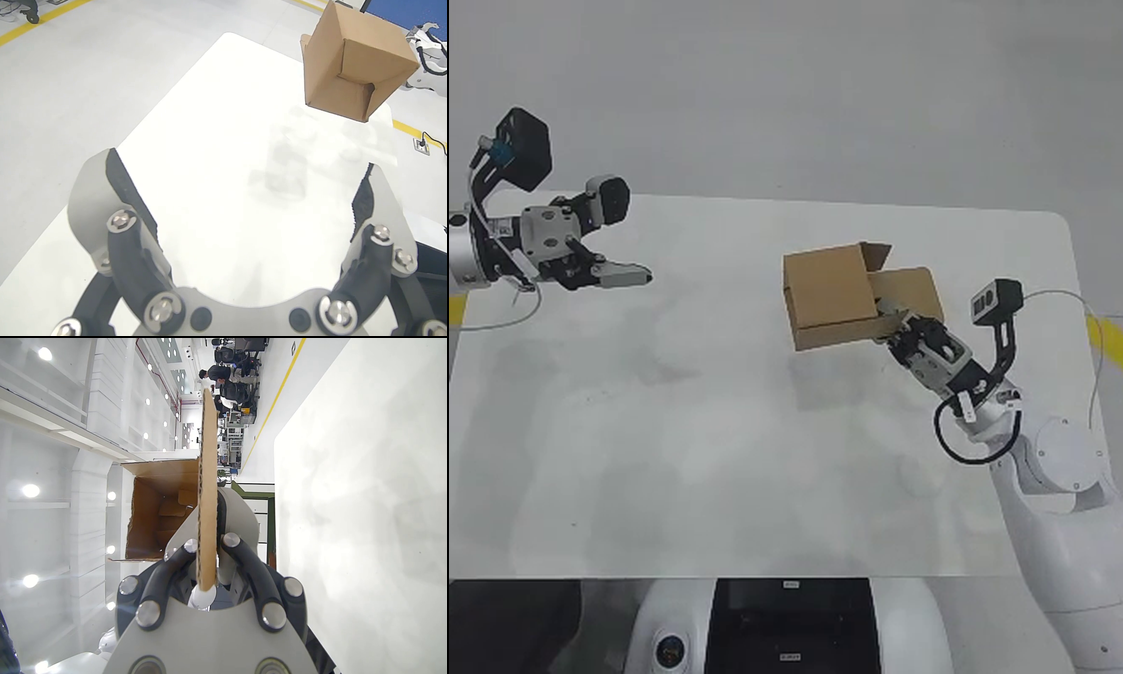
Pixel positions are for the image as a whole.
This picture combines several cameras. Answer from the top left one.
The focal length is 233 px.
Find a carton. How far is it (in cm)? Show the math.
Position in the image: (354, 66)
Opposite edges: (335, 114), (374, 15)
Apparent size = √((374 - 335)² + (114 - 15)²) = 106 px
True size ≈ 10.6 cm
Depth = focal length · true size / apparent size = 233 · 10.6 / 106 = 23.3 cm
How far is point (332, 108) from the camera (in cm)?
26.0
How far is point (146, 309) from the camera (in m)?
0.06
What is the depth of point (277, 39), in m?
2.03
